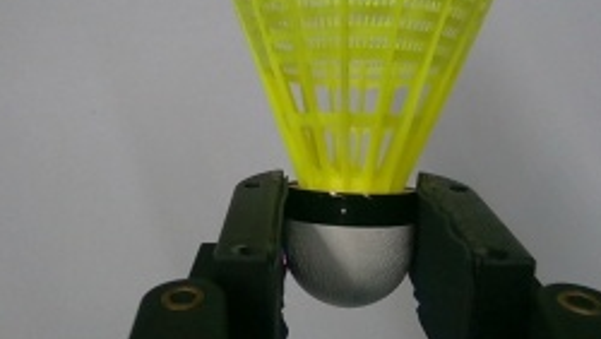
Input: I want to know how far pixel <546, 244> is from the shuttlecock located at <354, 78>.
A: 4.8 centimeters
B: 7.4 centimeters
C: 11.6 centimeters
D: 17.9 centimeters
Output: D
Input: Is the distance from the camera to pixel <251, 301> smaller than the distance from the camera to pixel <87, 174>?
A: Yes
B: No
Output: A
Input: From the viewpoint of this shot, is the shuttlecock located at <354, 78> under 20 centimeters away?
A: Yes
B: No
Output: A
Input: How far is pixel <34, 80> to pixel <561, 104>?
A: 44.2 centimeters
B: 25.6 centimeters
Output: B
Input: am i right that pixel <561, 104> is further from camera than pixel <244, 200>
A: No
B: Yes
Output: B
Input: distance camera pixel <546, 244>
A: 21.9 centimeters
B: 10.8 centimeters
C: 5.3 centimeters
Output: A
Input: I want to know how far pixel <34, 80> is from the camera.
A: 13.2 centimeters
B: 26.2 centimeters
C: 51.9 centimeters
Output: B
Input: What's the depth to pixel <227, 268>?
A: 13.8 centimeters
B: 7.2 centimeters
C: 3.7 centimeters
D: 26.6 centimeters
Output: B
